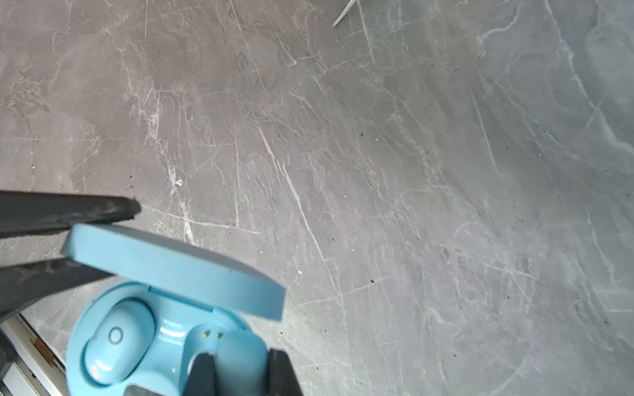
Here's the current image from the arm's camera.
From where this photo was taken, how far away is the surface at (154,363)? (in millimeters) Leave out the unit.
103
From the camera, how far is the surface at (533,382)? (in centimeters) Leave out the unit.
29.9
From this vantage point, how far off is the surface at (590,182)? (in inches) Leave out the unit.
12.1
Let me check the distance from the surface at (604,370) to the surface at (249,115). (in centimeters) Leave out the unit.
30.6
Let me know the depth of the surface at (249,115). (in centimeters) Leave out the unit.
33.7
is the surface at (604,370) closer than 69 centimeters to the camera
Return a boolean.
True
